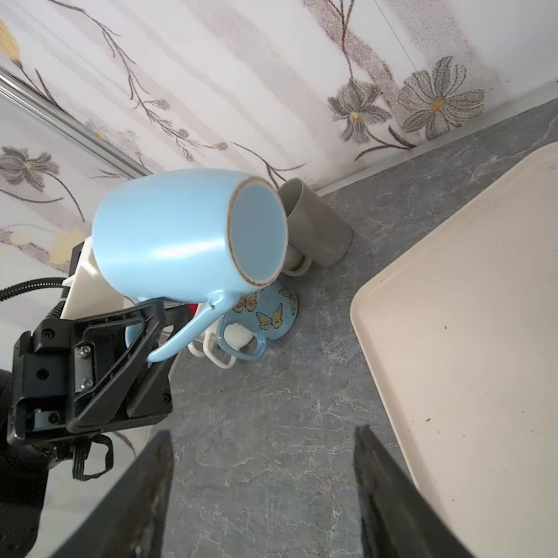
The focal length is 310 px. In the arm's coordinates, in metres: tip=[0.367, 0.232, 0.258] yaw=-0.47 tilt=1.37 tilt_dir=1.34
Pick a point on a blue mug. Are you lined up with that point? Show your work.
Blue mug: at (190, 231)
Spot straight below the gripper: (541, 543)
Error right in the picture: about -0.016 m
Error up in the picture: about 0.091 m
Picture right, in the arm's axes = (cos(yaw), sin(yaw)) = (cos(-0.47), sin(-0.47)) = (0.892, -0.453)
Picture up, in the arm's axes = (-sin(yaw), cos(yaw)) = (0.453, 0.892)
Move = error right * picture right + error up * picture up = -0.016 * (0.892, -0.453) + 0.091 * (0.453, 0.892) = (0.027, 0.088) m
Goal = tip + move = (0.367, 0.232) + (0.027, 0.088) = (0.394, 0.320) m
Length of the move = sqrt(0.027^2 + 0.088^2) = 0.092 m
Lined up (within 0.02 m)? 0.092 >= 0.02, so no
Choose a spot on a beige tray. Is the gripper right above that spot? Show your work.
Beige tray: at (525, 326)
Spot straight below the gripper: (541, 543)
Error right in the picture: about 0.060 m (measured parallel to the ground, though from here the point appears left of the landing spot)
Error up in the picture: about 0.127 m
Picture right, in the arm's axes = (cos(yaw), sin(yaw)) = (cos(-0.47), sin(-0.47)) = (0.892, -0.453)
Picture up, in the arm's axes = (-sin(yaw), cos(yaw)) = (0.453, 0.892)
Move = error right * picture right + error up * picture up = 0.060 * (0.892, -0.453) + 0.127 * (0.453, 0.892) = (0.111, 0.086) m
Goal = tip + move = (0.367, 0.232) + (0.111, 0.086) = (0.478, 0.318) m
Length of the move = sqrt(0.111^2 + 0.086^2) = 0.140 m
Lined up (within 0.02 m)? 0.140 >= 0.02, so no
